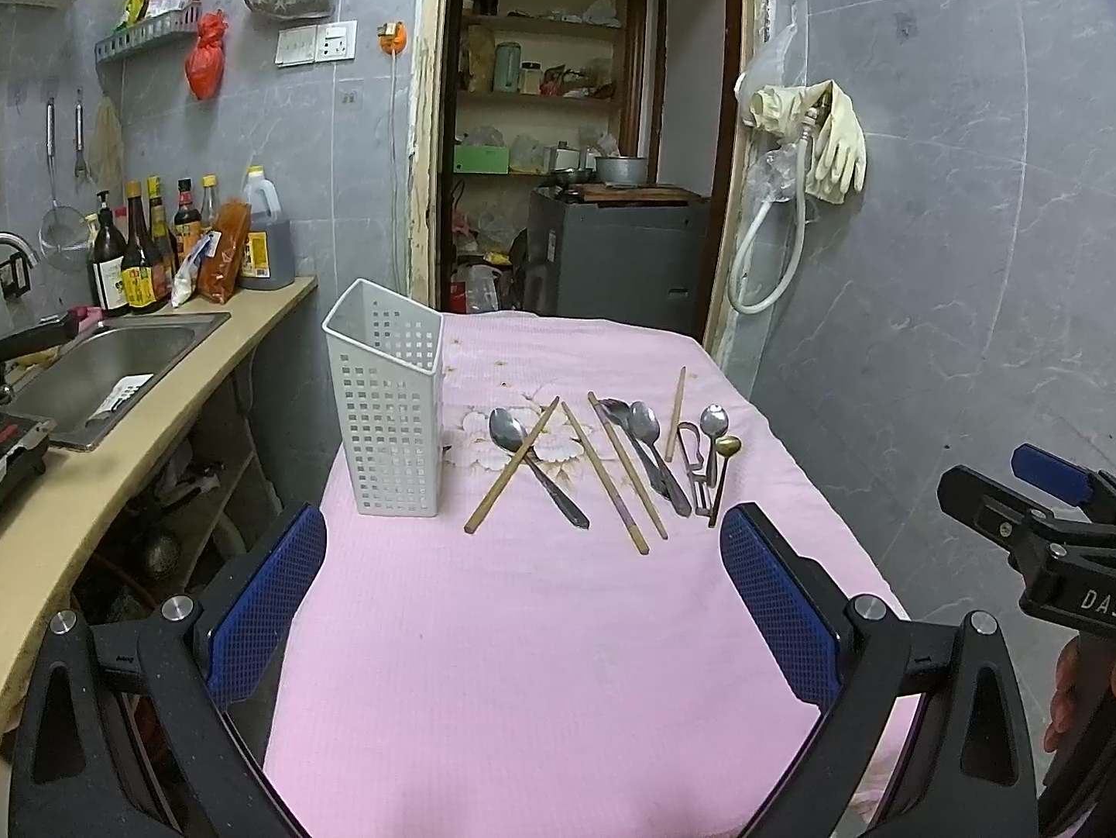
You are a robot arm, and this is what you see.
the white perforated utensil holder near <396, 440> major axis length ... 19.5 cm
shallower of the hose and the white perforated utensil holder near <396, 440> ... The white perforated utensil holder
